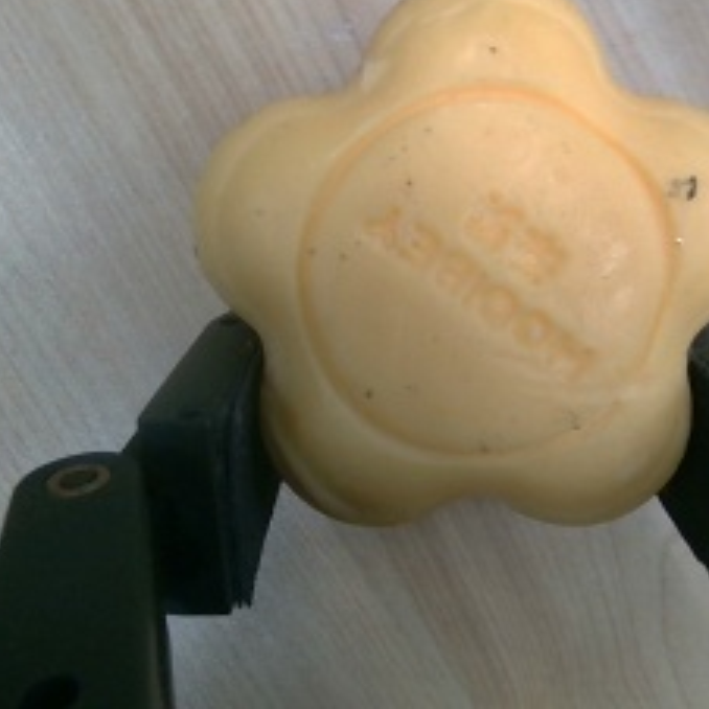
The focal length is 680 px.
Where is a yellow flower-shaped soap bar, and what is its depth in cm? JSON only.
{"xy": [481, 221], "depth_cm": 6.7}
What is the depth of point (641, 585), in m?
0.120
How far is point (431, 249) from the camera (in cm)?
6.8
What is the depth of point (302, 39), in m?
0.105
